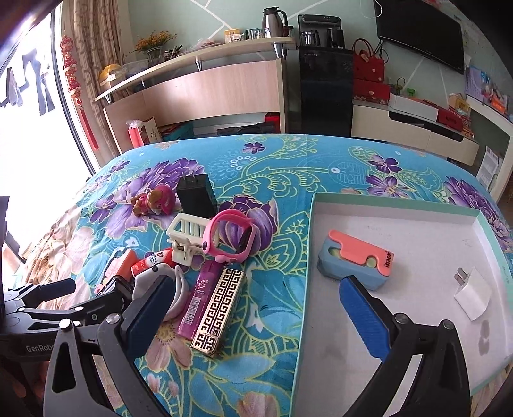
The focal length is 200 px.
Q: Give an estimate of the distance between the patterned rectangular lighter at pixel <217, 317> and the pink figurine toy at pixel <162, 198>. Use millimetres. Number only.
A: 175
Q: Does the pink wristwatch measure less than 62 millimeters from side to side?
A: Yes
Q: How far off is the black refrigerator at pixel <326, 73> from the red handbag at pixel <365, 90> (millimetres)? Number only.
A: 387
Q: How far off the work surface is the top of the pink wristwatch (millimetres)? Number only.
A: 30
